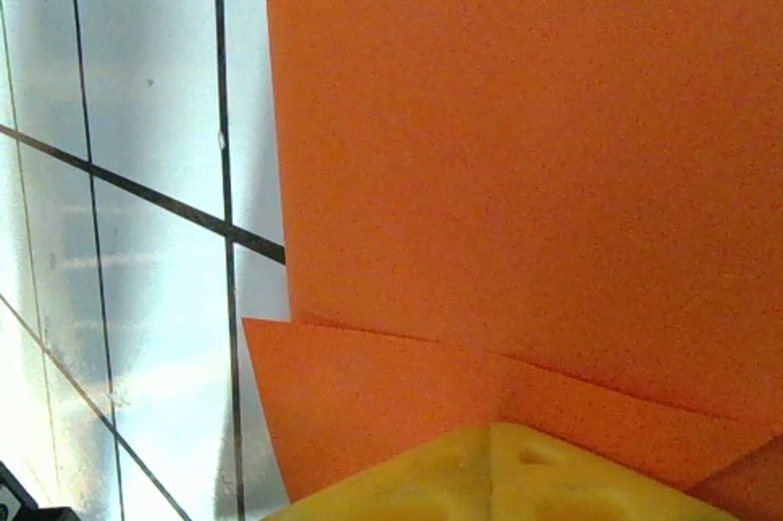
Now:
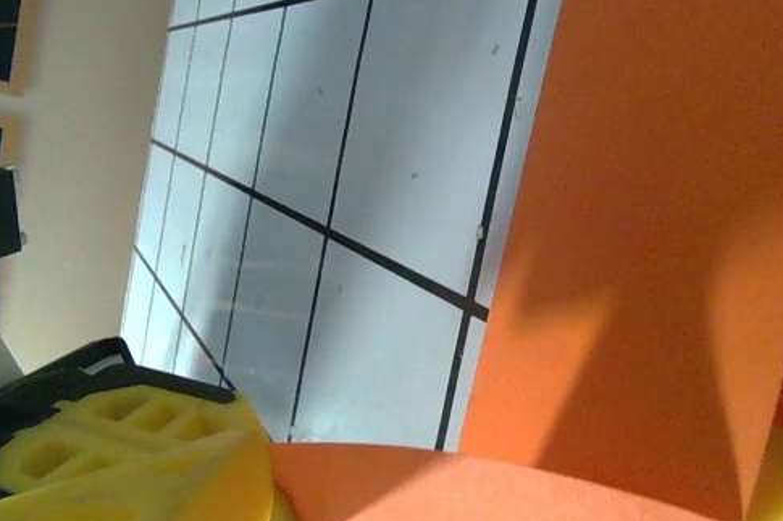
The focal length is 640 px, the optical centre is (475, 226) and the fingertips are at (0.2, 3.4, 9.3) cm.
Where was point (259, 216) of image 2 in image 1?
[29, 162]
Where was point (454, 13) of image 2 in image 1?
out of view
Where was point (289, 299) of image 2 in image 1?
[77, 252]
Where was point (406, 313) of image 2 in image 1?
[179, 250]
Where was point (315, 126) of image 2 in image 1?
[51, 41]
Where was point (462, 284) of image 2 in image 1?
[218, 206]
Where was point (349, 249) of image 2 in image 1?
[114, 184]
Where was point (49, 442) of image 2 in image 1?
out of view
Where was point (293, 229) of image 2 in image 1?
[62, 172]
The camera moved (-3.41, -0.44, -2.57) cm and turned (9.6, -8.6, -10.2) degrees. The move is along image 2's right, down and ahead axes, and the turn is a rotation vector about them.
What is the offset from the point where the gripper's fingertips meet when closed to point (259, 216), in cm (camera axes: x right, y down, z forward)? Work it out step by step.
In image 1: (29, 162)
Lens distortion: small
With the camera's turn undone = (29, 162) rotated by (-9.6, 8.6, 10.2) degrees = (170, 207)
Disparity in x = 170 - 259 = -89 px
Pixels from centre = 170 - 475 = -305 px
Depth = (focal length × move right - pixels from centre × move ahead) / disparity = (640 × (-3.41) - (-305) × (-2.57)) / (-89) = (-2182.4 - 783.85) / (-89) = -2966.25 / (-89) = 33.3 cm
Right of the camera = (x - centre x) × depth / focal length = (259 - 475) × 33.3 / 640 = -11.2 cm
Down from the camera = (y - centre y) × depth / focal length = (216 - 226) × 33.3 / 640 = -0.5 cm
From the fingertips = (right, down, depth) - fingertips = (-11.2, -0.5, 33.3) - (0.2, 3.4, 9.3) = (-11.4, -3.9, 24.0) cm
Between the fingers? no
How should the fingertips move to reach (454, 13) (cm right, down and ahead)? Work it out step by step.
In image 1: out of view, so can't triangulate
Estimated depth ≈ 20.0 cm
Right of the camera = (x - centre x) × depth / focal length = (454 - 475) × 20.0 / 640 = -0.7 cm
Down from the camera = (y - centre y) × depth / focal length = (13 - 226) × 20.0 / 640 = -6.7 cm
From the fingertips = (right, down, depth) - fingertips = (-0.7, -6.7, 20.0) - (0.2, 3.4, 9.3) = (-0.9, -10.1, 10.7) cm
Between the fingers? no
